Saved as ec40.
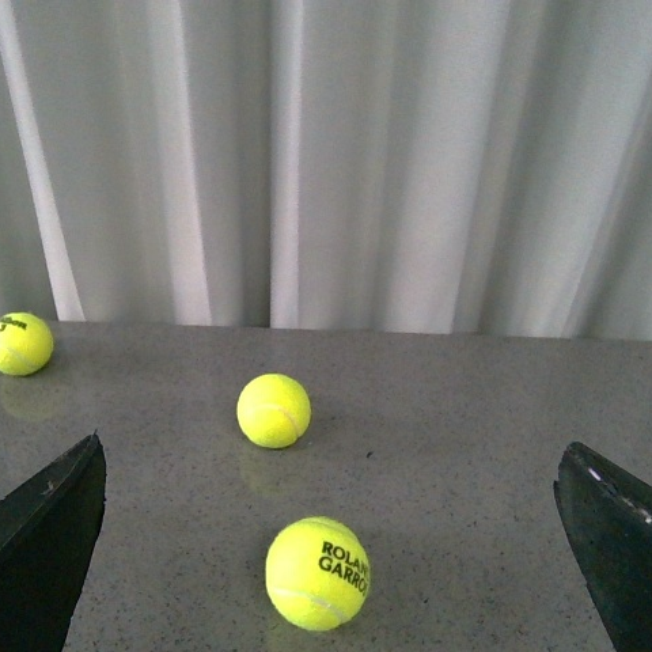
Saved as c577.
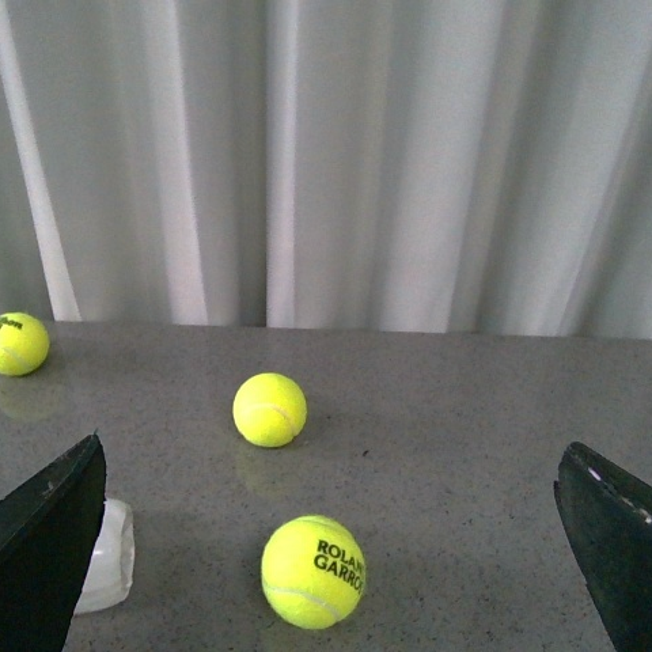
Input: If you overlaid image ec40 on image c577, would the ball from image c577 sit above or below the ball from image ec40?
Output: Above.
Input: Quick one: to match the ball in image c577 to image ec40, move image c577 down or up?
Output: Down.
